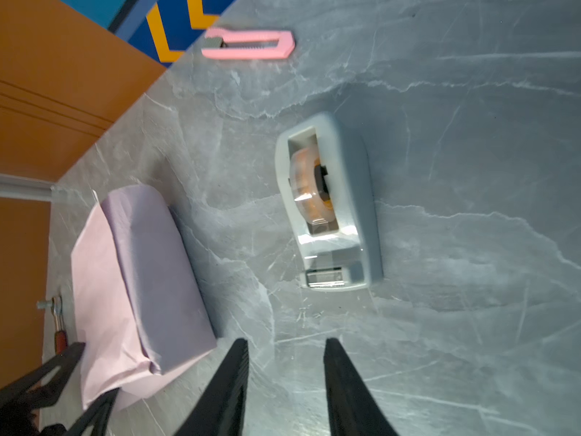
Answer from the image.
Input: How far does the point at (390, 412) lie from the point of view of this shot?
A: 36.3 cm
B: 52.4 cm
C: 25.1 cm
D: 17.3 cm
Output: D
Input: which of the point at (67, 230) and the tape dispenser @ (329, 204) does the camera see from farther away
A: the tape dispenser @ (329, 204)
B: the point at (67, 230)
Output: B
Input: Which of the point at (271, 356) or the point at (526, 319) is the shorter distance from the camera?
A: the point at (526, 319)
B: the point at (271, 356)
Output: A
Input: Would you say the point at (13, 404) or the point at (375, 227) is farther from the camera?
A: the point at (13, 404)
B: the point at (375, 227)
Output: A
